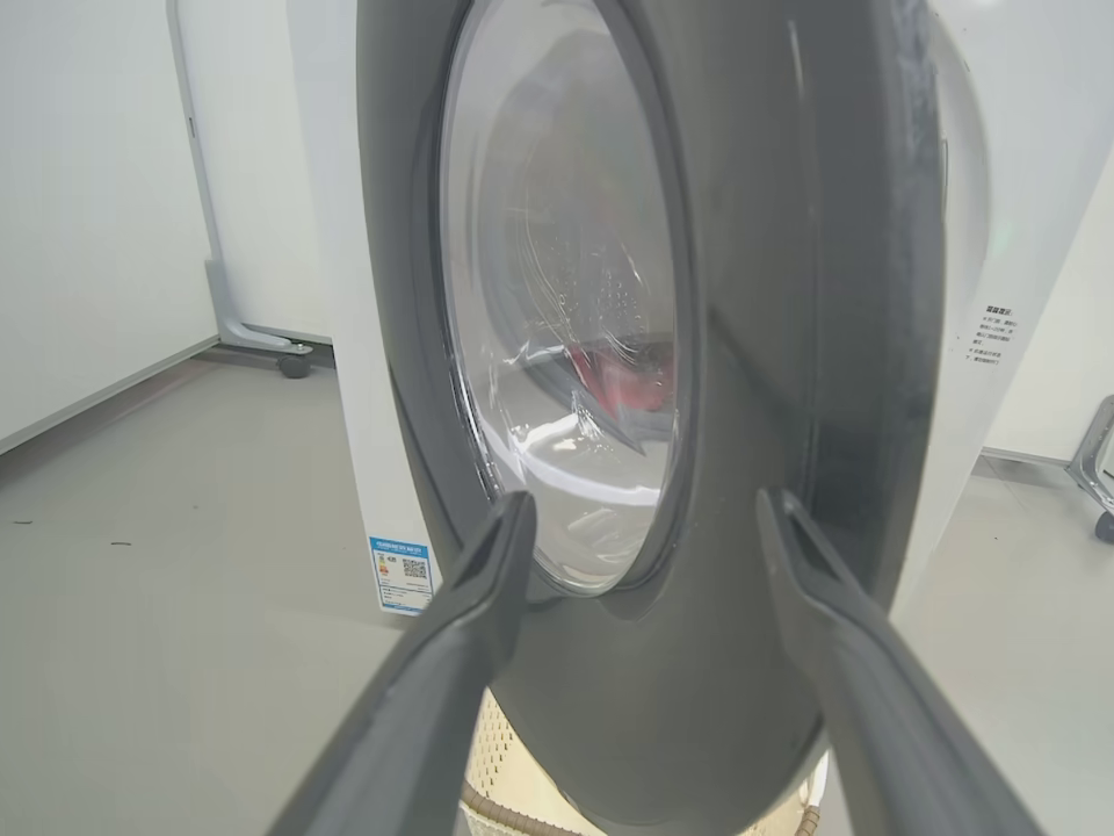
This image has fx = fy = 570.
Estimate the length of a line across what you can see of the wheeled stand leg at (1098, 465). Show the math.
Actual span ≈ 22.5 cm
Opposite edges: (1095, 418), (1105, 542)
Apparent span = √((1105 - 1095)² + (542 - 418)²) = 124 px
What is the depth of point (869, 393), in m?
0.110
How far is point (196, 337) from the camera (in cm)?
96.7
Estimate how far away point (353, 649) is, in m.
0.591
